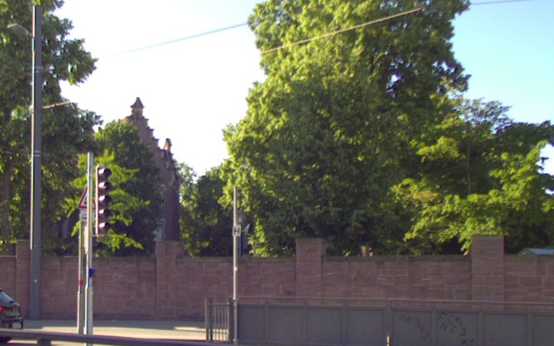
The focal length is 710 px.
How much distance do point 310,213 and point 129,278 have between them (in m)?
6.32

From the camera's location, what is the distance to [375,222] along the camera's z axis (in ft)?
82.9

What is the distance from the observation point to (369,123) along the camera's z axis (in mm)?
25705

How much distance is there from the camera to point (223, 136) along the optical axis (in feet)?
137

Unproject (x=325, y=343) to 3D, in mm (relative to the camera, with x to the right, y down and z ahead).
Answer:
(850, 2987, 13091)

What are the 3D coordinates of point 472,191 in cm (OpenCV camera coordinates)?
(769, 86, 3185)

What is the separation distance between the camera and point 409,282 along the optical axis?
2161cm

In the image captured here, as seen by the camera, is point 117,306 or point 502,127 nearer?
point 117,306

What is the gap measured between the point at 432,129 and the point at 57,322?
56.1ft

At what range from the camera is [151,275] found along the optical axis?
2368 cm

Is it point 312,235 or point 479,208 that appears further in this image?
point 479,208

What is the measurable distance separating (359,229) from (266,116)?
14.0 meters

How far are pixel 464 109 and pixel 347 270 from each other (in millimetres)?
11334

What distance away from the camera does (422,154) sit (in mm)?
31599

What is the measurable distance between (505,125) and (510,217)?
13.5 ft

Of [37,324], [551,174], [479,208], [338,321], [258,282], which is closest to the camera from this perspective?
[338,321]

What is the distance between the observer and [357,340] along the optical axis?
1298 cm

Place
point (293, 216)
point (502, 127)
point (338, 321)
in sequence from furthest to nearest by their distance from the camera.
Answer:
point (502, 127), point (293, 216), point (338, 321)

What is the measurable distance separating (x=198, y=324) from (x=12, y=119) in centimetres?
1624

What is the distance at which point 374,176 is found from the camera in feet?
81.6

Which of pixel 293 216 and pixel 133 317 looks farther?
pixel 293 216

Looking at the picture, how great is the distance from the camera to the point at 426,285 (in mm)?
21482

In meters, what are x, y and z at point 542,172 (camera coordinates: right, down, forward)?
(10.53, 0.16, 32.87)
